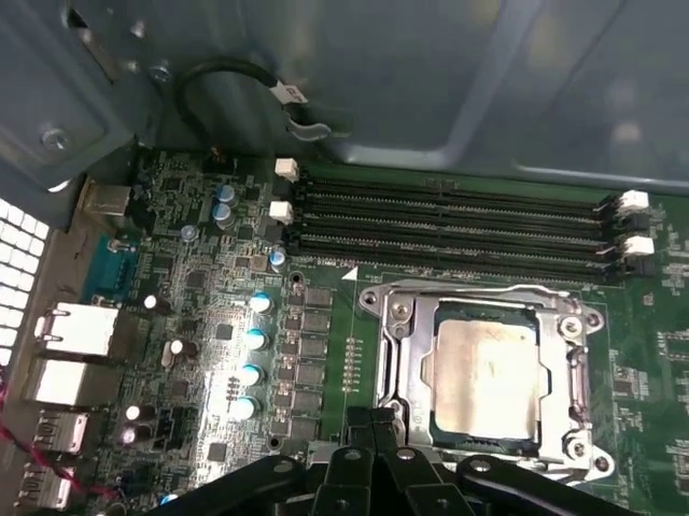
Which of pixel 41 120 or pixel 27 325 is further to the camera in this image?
pixel 27 325

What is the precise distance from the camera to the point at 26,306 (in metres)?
0.142

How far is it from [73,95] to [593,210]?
203mm

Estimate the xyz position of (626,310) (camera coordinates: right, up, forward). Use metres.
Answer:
(0.121, -0.020, 0.180)

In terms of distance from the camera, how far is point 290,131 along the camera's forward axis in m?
0.183

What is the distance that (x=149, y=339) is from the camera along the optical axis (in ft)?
0.573

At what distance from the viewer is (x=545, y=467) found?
15.8 cm

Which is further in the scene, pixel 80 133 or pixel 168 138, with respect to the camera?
pixel 168 138

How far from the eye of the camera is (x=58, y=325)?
0.148 meters

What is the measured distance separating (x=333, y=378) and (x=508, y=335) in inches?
2.83

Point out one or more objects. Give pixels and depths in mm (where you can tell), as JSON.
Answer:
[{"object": "black cable", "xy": [227, 67]}, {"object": "cpu cover", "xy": [413, 367], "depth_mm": 167}]

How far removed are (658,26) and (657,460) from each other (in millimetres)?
153

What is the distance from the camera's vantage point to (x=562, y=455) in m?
0.158

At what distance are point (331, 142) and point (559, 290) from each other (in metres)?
0.118

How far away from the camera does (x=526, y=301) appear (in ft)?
0.578

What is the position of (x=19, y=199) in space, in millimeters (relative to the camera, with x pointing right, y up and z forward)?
(-103, 20, 135)

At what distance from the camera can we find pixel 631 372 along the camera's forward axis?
173mm

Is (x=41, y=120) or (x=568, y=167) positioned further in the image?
(x=568, y=167)
